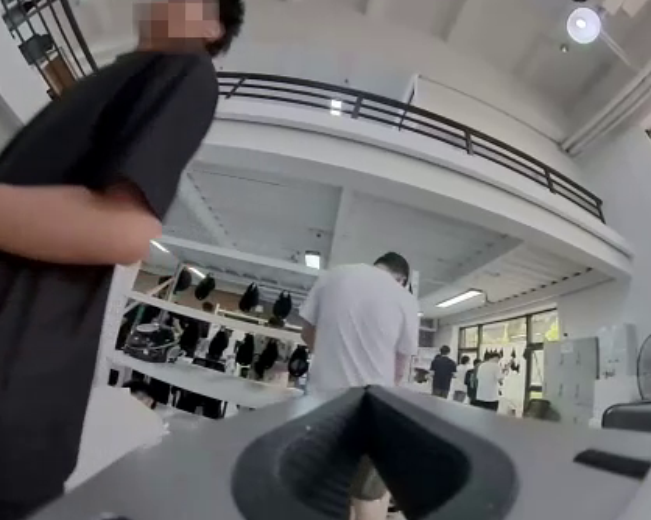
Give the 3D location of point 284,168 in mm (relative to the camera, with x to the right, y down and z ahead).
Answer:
(-330, -709, 1794)

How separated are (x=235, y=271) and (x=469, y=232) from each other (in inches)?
96.71

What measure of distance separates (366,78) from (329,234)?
10.237 feet

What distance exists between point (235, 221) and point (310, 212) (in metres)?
1.208

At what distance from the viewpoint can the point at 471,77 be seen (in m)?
2.686

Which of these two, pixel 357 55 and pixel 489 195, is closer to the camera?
pixel 489 195

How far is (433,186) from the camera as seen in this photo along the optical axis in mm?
1651

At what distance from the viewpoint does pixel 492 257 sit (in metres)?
2.387

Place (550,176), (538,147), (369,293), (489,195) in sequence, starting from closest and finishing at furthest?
(369,293), (489,195), (550,176), (538,147)

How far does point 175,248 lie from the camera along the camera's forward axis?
1624 mm

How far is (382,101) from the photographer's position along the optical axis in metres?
2.200

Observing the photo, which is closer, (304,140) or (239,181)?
(304,140)

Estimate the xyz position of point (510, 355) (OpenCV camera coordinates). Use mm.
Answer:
(3779, 1988, 3727)

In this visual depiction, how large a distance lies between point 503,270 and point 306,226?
289.7 cm

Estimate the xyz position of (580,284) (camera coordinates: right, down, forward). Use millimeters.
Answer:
(3796, 314, 2309)

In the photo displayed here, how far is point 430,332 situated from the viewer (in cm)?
567.5

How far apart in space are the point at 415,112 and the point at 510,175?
1.196 metres

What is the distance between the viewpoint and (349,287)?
2.946 feet

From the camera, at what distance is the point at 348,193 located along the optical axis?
2049mm

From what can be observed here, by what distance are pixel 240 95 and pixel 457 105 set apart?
2.773 m

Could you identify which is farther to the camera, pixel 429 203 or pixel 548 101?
pixel 548 101

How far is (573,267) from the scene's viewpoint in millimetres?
2267

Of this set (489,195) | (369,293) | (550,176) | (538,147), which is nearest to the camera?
(369,293)
